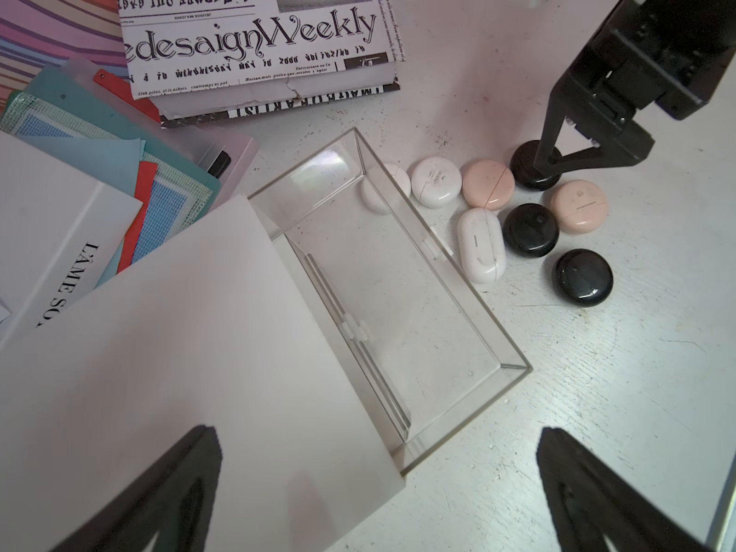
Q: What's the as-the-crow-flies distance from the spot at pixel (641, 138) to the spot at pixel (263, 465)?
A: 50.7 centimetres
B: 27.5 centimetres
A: B
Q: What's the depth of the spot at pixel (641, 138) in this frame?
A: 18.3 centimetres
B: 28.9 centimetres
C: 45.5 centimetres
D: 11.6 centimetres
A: A
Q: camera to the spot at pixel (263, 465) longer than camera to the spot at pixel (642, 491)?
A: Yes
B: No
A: B
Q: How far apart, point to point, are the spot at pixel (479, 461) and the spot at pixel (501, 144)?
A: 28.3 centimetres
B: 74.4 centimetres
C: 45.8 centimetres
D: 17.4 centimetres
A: A
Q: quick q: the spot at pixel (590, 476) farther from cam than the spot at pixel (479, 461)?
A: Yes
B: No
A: B
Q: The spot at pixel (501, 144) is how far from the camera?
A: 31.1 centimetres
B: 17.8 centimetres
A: A
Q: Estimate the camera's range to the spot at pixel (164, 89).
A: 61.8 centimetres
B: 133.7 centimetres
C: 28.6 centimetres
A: C
